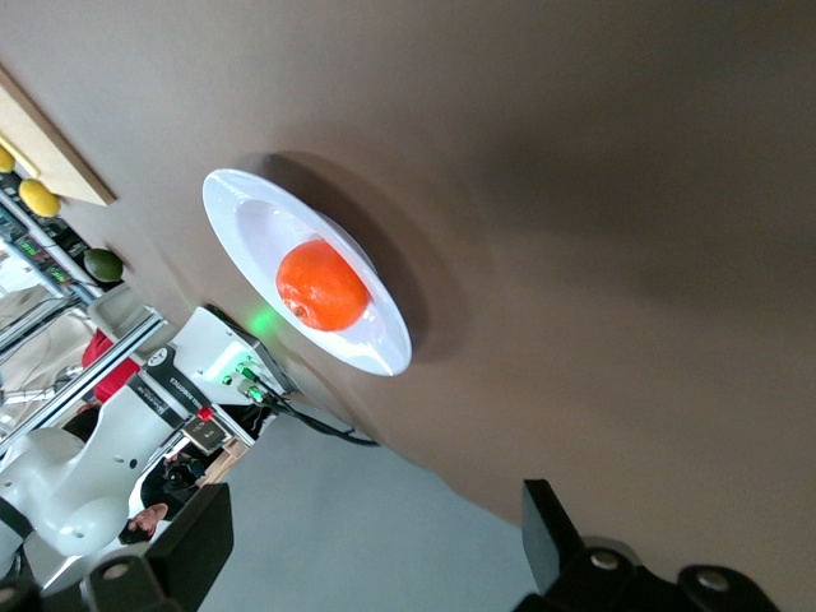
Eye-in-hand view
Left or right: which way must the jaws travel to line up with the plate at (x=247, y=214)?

Left.

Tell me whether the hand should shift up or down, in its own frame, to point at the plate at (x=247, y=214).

Up.

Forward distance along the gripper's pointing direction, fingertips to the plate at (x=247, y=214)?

0.261m.

